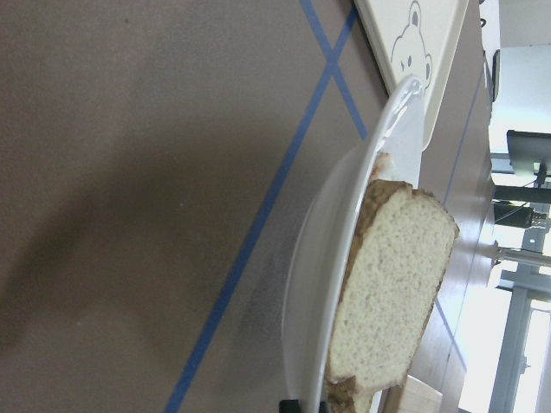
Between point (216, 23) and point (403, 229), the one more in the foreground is point (403, 229).
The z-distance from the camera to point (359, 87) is 34.3 cm.
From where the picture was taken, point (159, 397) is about 21.3 cm away.
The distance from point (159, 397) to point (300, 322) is 11.1 cm.
